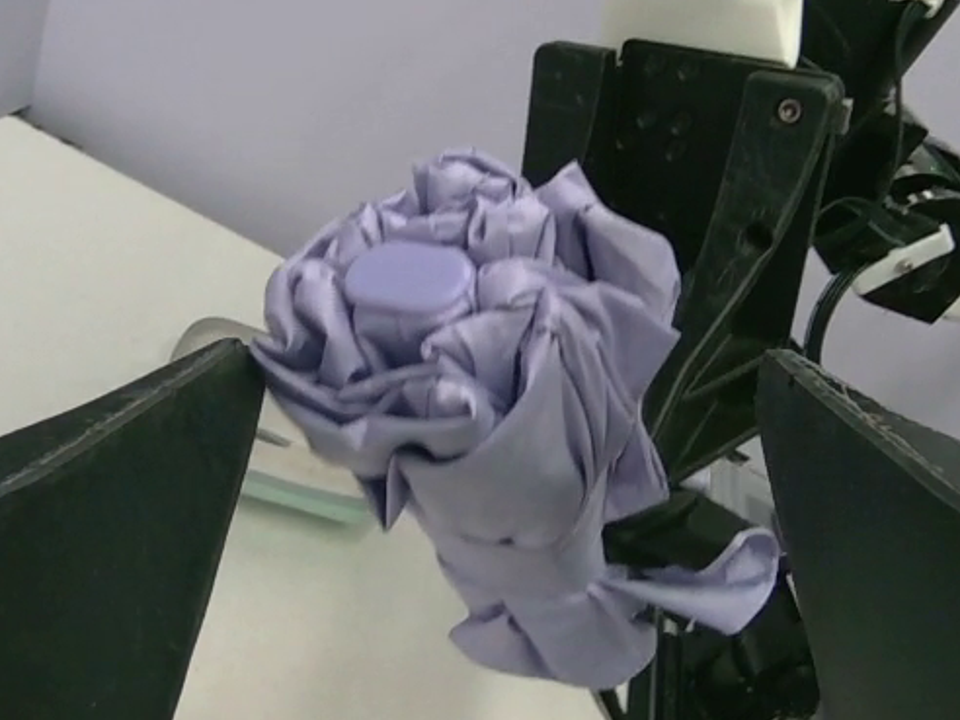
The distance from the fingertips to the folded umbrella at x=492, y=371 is 2.0 centimeters.
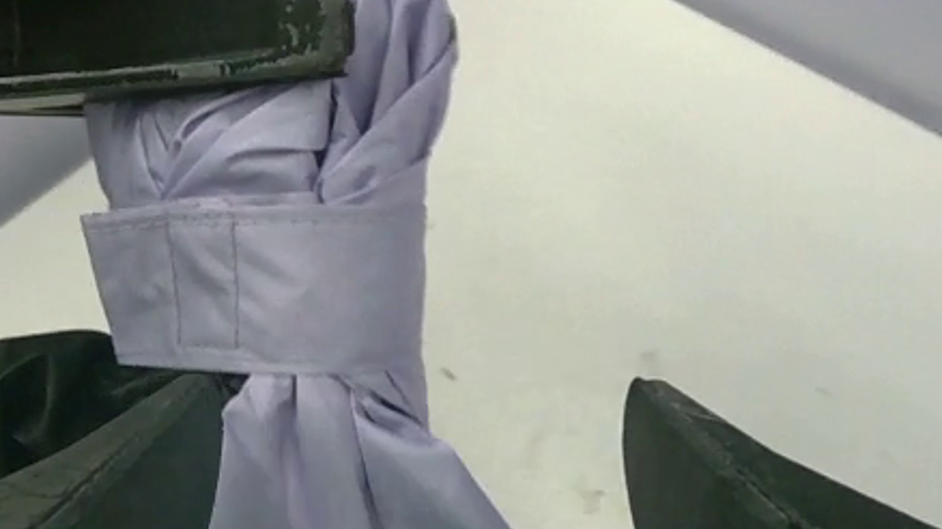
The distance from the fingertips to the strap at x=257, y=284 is 3.9 centimeters.
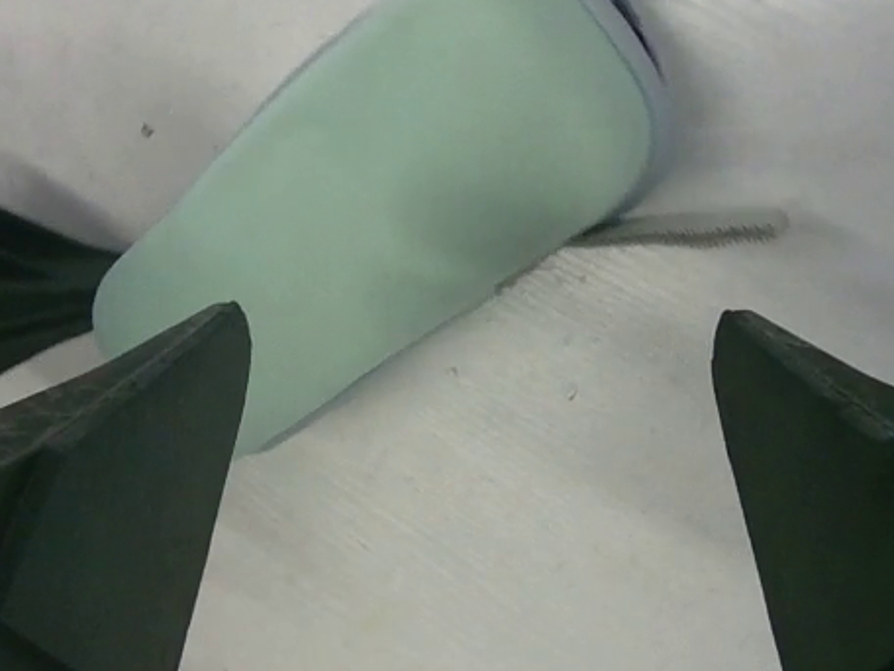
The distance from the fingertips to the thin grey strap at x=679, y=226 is 10.2 centimeters.
